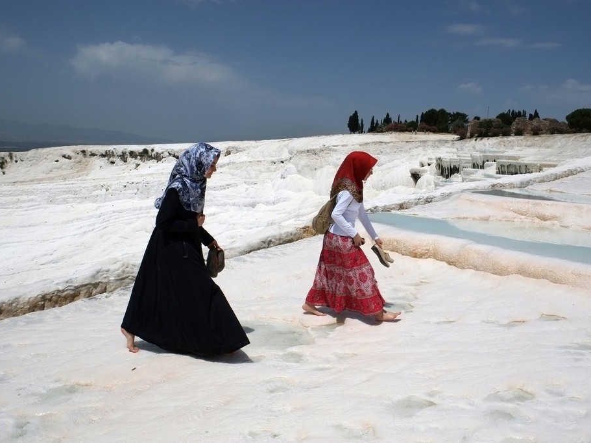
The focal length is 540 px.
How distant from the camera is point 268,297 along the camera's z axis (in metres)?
4.79

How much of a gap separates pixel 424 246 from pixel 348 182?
2314 millimetres

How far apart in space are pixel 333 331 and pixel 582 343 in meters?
1.58

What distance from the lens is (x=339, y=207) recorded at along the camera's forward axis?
363 centimetres

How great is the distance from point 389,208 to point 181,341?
5447mm

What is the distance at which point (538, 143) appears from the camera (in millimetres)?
18875

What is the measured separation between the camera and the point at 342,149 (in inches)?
799

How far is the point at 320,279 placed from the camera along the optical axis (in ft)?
13.0

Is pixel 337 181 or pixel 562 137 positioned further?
pixel 562 137

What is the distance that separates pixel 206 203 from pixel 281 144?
13.4 metres

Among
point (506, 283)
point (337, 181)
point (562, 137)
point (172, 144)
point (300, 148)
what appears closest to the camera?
point (337, 181)

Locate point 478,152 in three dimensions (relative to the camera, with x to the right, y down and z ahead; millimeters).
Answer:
(5458, -2051, 15931)

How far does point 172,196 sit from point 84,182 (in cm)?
1662

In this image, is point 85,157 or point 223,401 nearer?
point 223,401

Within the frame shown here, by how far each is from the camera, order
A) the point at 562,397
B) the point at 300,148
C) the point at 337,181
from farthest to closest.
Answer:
the point at 300,148
the point at 337,181
the point at 562,397

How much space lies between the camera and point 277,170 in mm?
20776

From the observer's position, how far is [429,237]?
5.81m

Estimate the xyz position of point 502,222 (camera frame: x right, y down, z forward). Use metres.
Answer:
(2.82, 0.02, 7.28)

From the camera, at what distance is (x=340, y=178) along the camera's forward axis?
3705 mm

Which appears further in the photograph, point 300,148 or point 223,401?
point 300,148

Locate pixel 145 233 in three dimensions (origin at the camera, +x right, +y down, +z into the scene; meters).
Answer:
(-3.39, 0.26, 12.20)

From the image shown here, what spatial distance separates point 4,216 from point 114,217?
9.71 feet

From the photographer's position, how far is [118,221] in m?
12.9
